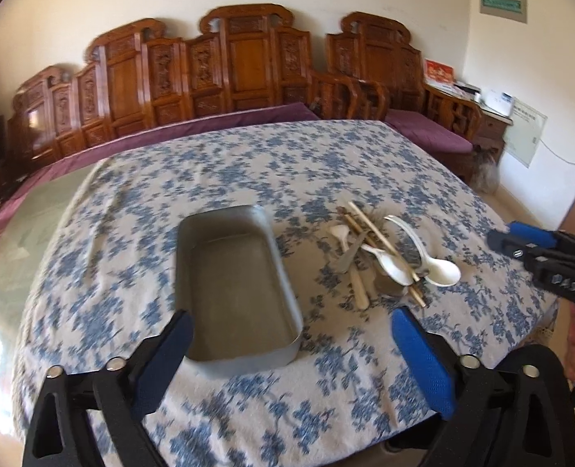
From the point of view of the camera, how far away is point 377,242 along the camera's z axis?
0.370 m

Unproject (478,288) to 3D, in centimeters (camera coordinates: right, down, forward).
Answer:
(29.0, 8.2, 29.8)

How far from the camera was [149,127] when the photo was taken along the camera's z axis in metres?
1.162

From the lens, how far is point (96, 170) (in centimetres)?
57.3

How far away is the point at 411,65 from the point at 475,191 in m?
0.986

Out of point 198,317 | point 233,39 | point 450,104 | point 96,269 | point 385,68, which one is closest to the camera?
point 198,317

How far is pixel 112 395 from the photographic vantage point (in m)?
0.050

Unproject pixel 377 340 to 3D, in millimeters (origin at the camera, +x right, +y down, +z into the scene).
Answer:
(102, 121, 256)

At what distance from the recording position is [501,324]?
0.247 m

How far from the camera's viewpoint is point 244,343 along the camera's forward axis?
25.6cm

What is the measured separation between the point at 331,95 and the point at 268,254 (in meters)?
0.951

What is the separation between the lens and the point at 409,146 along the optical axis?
2.171ft

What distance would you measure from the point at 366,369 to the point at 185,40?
1.533 m

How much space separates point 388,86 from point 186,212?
60.07 inches

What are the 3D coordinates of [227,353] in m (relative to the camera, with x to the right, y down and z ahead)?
(-0.065, 0.129, 0.246)

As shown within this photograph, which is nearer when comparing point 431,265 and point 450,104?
point 431,265

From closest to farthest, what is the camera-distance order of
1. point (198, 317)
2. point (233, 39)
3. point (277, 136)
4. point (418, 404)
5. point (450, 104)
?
point (418, 404)
point (198, 317)
point (277, 136)
point (233, 39)
point (450, 104)

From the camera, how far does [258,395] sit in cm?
21.3

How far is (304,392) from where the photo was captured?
216 millimetres

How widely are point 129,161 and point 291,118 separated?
0.772 meters

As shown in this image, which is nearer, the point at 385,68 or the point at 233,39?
the point at 233,39

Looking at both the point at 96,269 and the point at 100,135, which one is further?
the point at 100,135

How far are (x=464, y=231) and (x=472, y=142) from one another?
3.931 feet
